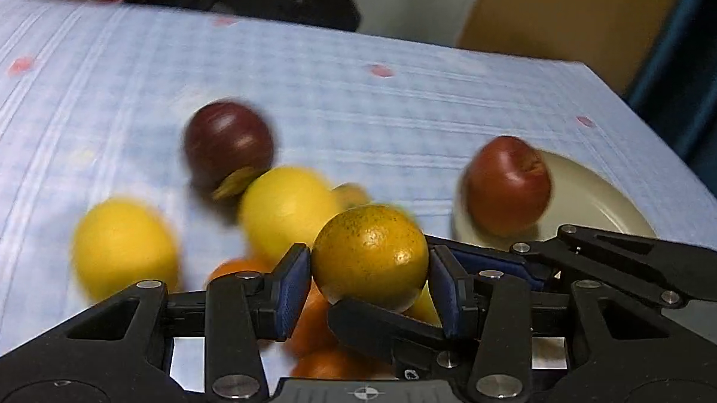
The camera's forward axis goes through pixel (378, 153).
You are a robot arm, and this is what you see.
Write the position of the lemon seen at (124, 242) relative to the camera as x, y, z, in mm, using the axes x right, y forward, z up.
(-103, 166, -41)

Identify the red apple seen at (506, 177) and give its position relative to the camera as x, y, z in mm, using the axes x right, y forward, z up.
(89, 276, -20)

